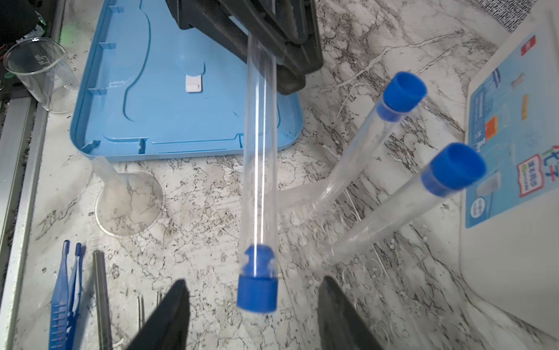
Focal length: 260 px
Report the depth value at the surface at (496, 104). The camera is 0.293 m from the surface at (496, 104).
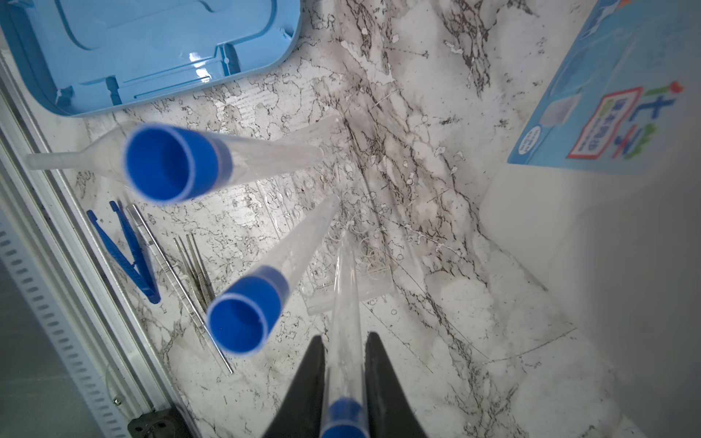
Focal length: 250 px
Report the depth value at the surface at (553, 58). The camera is 0.175 m from the surface at (553, 58).
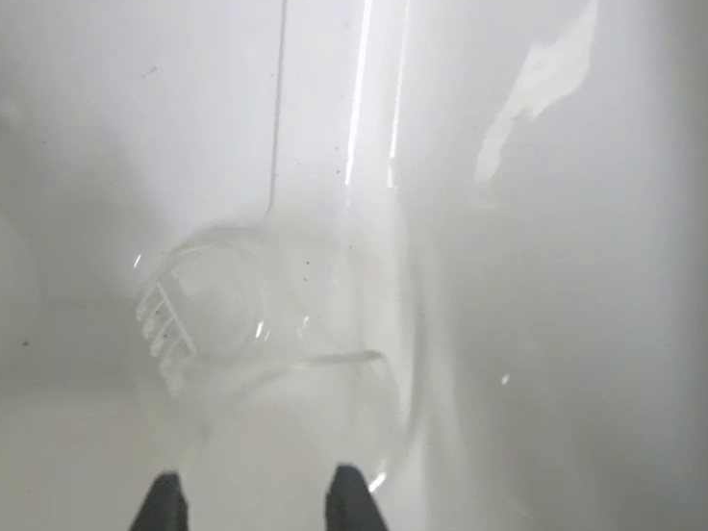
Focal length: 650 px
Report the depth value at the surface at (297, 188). The camera is 0.177 m from the surface at (297, 188).
